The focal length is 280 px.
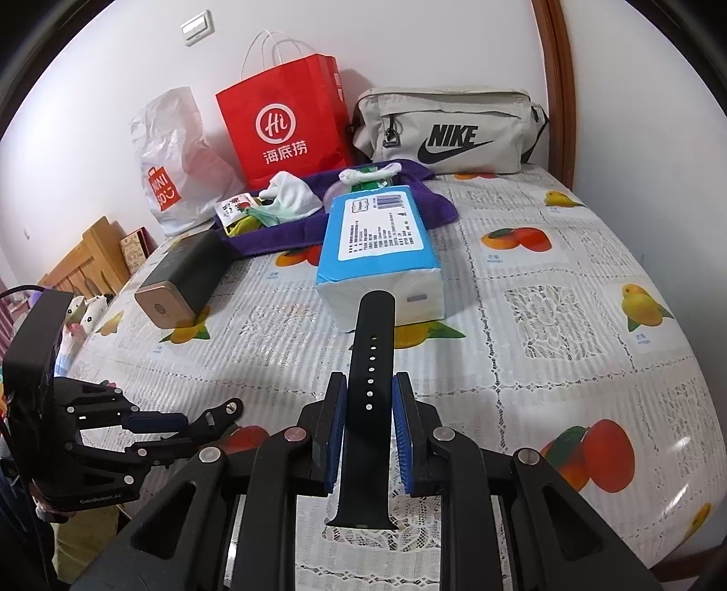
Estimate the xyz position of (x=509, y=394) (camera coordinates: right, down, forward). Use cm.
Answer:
(9.1, 5.6, 16.1)

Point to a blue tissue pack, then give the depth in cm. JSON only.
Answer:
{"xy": [378, 237], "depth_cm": 21.6}

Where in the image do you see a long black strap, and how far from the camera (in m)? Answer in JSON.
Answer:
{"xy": [373, 327], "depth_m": 0.146}

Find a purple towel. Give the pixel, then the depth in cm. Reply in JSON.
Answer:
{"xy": [281, 232], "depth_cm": 33.1}

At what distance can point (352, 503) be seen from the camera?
0.328ft

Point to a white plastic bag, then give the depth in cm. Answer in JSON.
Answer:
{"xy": [173, 168], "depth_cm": 40.9}

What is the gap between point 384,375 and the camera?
126 millimetres

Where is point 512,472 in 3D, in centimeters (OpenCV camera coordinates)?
(4.2, 4.8, 6.4)

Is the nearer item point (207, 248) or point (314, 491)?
point (314, 491)

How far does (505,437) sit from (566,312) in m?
0.126

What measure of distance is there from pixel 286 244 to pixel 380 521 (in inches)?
12.59

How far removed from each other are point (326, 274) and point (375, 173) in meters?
0.227

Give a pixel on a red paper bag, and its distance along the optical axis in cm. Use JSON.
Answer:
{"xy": [286, 127], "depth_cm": 43.4}

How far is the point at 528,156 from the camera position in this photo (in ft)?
1.660

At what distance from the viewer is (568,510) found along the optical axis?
4.3 centimetres

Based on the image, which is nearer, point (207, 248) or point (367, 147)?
point (207, 248)

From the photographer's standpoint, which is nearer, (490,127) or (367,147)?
(490,127)

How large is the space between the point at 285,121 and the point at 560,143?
616 mm

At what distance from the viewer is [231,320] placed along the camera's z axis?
27.3cm

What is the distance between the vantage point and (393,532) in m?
0.115

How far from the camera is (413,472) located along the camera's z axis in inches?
2.70

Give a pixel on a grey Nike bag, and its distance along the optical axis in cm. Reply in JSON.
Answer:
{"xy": [445, 131], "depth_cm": 40.3}

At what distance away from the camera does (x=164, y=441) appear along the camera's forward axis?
0.485ft
